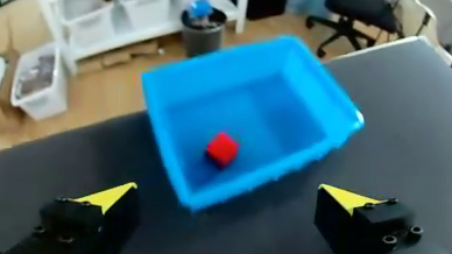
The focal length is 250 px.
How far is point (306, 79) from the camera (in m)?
0.345
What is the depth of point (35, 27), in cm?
162.2
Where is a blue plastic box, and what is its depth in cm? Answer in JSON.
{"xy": [265, 92], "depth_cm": 36.9}
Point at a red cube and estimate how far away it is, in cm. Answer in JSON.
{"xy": [223, 149], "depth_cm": 27.6}
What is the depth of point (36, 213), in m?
0.218
